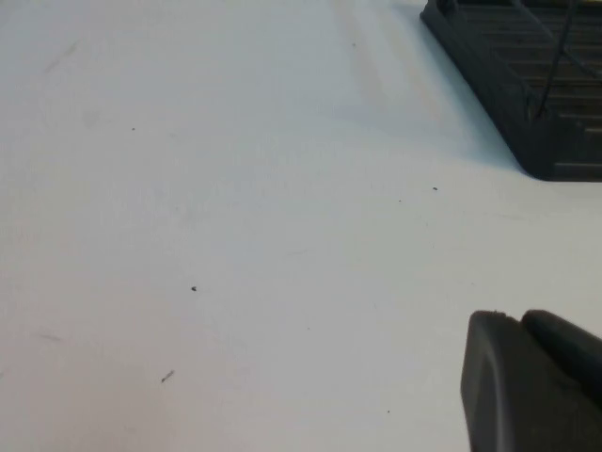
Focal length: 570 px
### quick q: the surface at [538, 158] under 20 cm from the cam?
no

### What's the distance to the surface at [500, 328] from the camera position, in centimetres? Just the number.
10.9

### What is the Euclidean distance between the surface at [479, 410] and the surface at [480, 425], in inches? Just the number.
0.1

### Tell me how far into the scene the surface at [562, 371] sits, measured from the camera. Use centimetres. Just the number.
9.4

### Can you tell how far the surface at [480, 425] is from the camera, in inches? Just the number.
4.2

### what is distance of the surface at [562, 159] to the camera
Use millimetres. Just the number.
375

